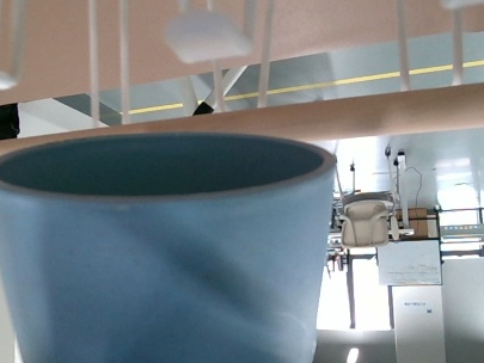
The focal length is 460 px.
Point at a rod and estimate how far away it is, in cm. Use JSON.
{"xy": [304, 116], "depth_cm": 14.8}
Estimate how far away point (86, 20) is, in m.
0.40
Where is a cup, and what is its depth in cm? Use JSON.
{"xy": [161, 318], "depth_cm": 9.1}
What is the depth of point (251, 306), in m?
0.10
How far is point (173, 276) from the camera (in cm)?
8.7
